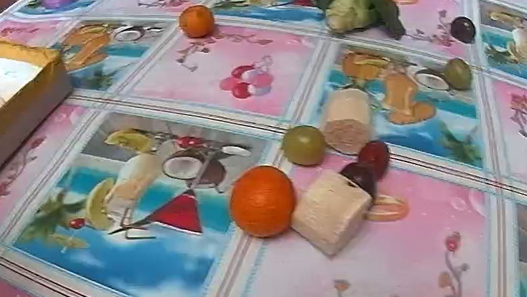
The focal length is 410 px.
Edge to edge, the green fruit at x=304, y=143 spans 27 millimetres.
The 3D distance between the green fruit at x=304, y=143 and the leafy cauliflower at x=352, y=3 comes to 183 millimetres.
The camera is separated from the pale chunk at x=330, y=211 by 183 millimetres.
